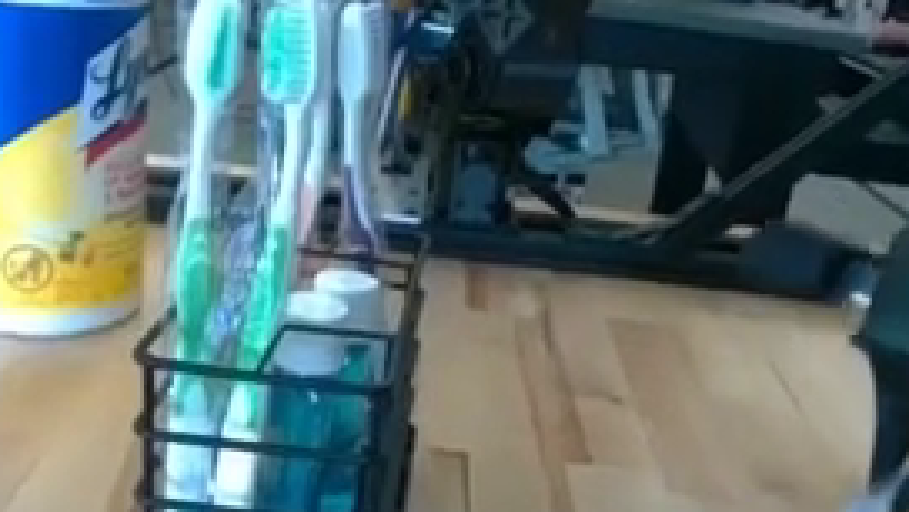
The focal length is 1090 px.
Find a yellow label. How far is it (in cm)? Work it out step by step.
Pixel: (55, 195)
Endpoints: (53, 118), (53, 309)
Span in pixels = 309 - 118 = 191 px
Real span ≈ 9.4 cm
Distance = focal length × real span / span in pixels = 1090 × 9.4 / 191 = 53.6 cm
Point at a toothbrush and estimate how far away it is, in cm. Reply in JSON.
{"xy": [292, 88], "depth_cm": 31.0}
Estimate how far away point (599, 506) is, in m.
0.463
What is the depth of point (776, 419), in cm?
56.3
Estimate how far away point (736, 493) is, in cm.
48.6
